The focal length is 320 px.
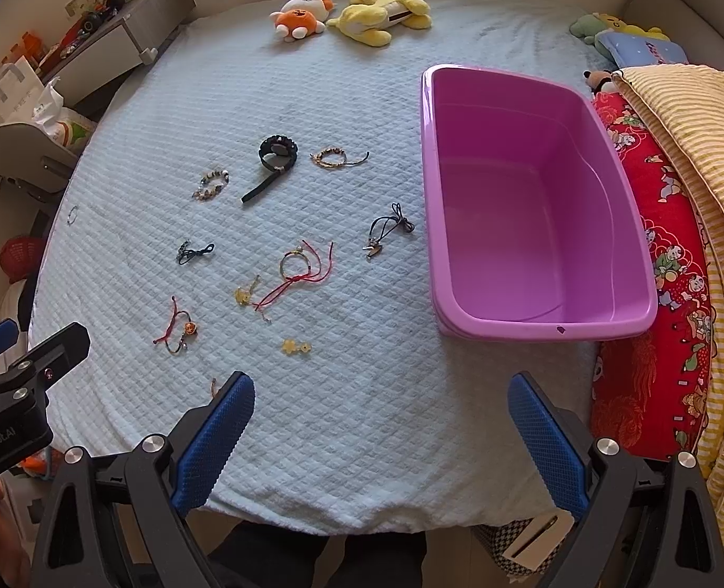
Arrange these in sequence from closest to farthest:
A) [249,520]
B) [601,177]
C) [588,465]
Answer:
[588,465]
[601,177]
[249,520]

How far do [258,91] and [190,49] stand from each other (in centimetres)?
50.1

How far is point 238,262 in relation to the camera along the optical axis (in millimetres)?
480

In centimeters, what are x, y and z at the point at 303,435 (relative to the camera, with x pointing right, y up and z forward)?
(-8.1, -19.1, 40.2)

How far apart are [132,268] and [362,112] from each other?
1.734 feet

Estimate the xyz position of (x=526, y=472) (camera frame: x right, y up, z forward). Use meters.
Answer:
(0.223, -0.249, 0.356)

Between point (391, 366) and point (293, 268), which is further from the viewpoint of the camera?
point (293, 268)

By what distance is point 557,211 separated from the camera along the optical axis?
43.8cm

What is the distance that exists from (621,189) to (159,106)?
1.010 m

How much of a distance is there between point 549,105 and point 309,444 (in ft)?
1.934

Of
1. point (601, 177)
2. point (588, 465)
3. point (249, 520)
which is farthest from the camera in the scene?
point (249, 520)

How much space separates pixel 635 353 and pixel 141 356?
2.381 ft

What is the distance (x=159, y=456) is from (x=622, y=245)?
1.406 feet

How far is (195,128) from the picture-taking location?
23.11 inches

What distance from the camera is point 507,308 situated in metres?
0.426

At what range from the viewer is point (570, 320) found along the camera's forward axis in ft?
1.296

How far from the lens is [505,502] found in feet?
1.145

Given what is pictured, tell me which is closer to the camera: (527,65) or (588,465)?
(588,465)

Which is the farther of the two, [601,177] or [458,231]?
[458,231]

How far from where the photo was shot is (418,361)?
0.419 metres

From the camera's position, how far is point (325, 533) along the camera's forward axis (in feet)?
1.217

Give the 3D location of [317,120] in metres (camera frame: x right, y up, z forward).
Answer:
(-0.088, 0.331, 0.552)

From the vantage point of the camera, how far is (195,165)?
1.815ft
